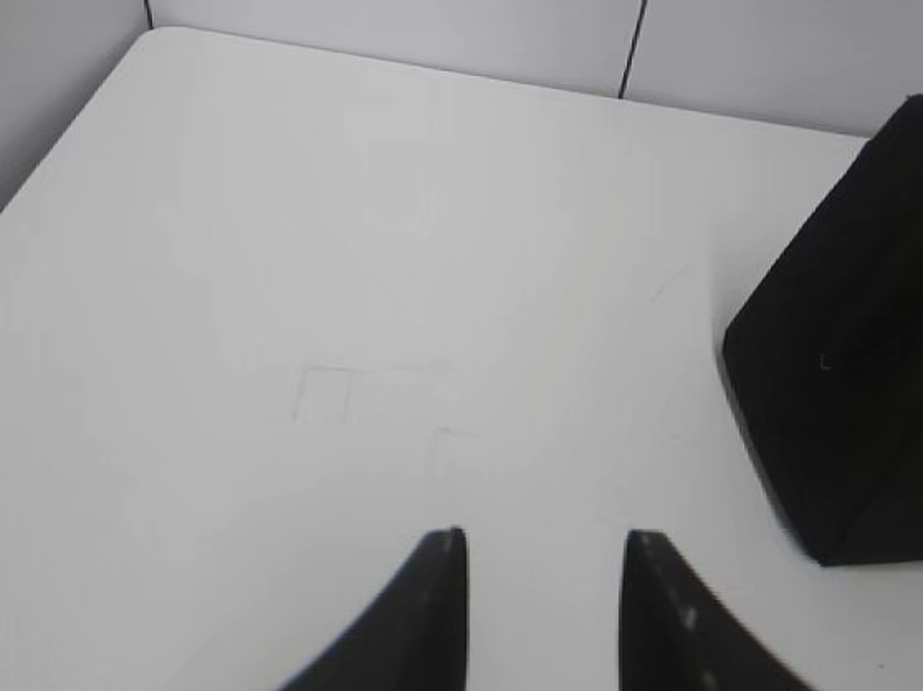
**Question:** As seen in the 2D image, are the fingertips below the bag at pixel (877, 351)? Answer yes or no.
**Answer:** yes

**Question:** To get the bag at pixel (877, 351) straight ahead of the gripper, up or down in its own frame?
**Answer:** down

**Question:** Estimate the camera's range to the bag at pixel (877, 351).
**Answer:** 37.3 cm

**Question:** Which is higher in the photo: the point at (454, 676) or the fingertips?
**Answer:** the fingertips

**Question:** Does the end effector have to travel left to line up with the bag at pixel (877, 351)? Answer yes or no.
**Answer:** no

